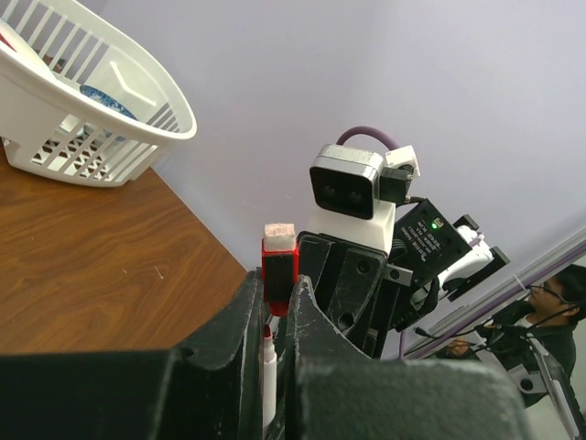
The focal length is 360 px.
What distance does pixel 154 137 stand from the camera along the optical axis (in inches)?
20.94

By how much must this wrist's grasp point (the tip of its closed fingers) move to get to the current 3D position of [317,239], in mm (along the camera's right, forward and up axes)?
(20, 80, 14)

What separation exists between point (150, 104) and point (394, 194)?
0.663 m

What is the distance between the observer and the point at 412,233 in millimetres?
287

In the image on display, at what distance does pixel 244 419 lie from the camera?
0.084 metres

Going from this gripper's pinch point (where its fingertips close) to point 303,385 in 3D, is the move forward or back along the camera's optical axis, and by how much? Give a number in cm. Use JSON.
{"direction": "back", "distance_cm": 10.6}

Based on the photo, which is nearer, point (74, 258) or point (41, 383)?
point (41, 383)

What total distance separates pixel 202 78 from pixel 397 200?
684 millimetres

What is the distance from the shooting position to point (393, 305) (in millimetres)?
233

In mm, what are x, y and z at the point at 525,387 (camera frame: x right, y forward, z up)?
(20, 32, -15)

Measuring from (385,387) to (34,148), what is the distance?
22.72 inches

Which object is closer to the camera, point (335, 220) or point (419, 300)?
point (335, 220)

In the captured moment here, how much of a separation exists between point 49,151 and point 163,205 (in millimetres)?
247

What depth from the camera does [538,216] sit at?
0.719m

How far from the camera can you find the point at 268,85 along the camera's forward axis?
0.756 m

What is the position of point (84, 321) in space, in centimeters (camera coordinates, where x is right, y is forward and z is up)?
(-25.3, 41.7, -11.6)

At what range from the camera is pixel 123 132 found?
0.493m

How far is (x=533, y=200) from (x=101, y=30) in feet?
2.976

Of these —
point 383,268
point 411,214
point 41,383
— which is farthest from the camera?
point 411,214

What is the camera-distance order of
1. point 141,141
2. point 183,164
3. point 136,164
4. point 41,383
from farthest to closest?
point 183,164, point 136,164, point 141,141, point 41,383

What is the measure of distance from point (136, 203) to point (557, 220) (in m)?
0.821

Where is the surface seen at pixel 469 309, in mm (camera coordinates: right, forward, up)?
(373, 775, -188)

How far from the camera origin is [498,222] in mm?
735

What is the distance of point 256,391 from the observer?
11.0cm

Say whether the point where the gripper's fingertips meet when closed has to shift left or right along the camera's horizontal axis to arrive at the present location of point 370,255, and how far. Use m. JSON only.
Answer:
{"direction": "right", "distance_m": 0.051}

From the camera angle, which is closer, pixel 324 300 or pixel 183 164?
pixel 324 300

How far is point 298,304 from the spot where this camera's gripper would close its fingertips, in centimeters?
4.3
